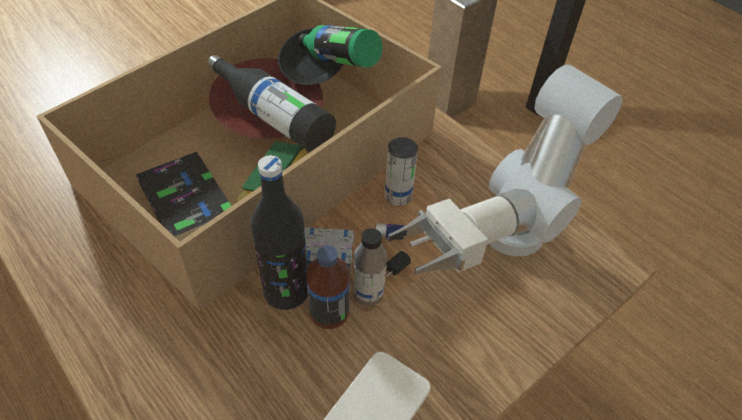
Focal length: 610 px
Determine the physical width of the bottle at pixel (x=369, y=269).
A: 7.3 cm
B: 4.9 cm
B
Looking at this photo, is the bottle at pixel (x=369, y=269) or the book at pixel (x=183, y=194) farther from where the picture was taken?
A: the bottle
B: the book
B
